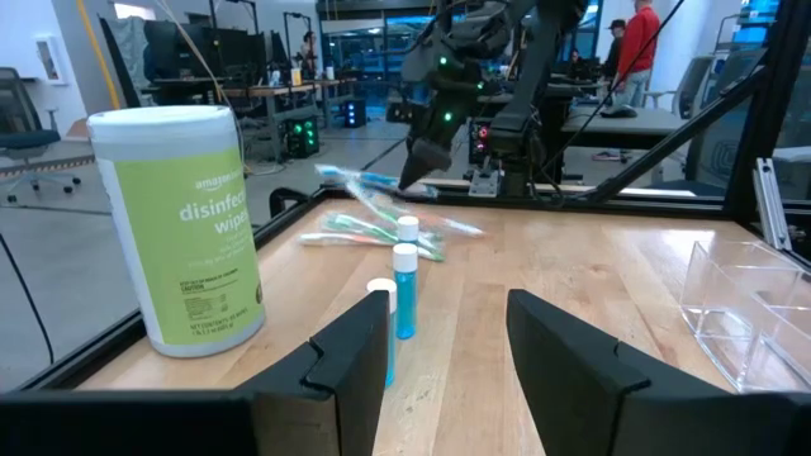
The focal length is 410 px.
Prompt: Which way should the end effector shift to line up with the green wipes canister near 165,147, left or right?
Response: left

